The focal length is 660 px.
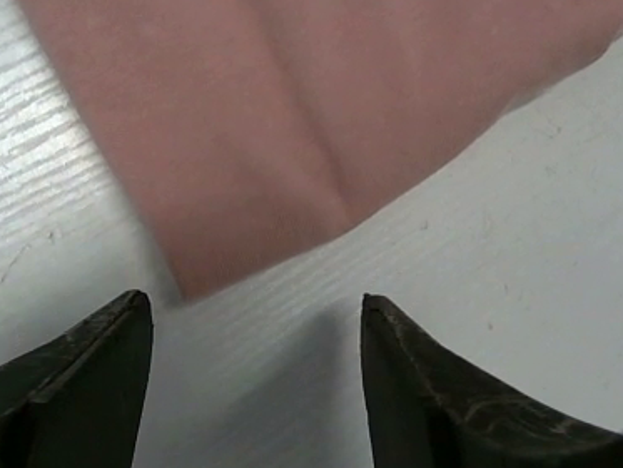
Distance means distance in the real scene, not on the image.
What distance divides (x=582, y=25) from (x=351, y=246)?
0.076 metres

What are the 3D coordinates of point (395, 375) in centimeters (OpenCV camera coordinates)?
(1.2, 2.1, 9.9)

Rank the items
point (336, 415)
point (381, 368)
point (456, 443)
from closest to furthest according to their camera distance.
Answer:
point (456, 443) < point (381, 368) < point (336, 415)

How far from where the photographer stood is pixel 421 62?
0.511 feet

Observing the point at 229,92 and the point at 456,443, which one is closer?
the point at 456,443

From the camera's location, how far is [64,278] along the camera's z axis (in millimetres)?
150

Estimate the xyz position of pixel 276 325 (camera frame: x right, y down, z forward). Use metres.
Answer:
(-0.009, 0.023, 0.166)

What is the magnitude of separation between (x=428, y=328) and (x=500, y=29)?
78 mm

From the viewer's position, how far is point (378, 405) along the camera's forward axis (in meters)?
0.117

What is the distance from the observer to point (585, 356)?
19.4cm

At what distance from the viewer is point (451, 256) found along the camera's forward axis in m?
0.181

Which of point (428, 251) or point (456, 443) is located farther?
point (428, 251)

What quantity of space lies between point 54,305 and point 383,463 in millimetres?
84

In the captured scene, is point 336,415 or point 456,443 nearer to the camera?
point 456,443

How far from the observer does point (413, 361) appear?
100mm

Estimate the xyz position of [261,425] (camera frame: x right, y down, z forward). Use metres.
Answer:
(-0.013, 0.048, 0.165)

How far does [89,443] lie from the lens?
9.9 cm

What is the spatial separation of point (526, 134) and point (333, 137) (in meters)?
0.063

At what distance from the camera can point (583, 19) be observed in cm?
15.6

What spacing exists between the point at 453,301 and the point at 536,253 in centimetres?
2.9

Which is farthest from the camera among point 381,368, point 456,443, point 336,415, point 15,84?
point 336,415

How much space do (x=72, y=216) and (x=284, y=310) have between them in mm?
57

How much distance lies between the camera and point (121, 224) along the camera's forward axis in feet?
0.506
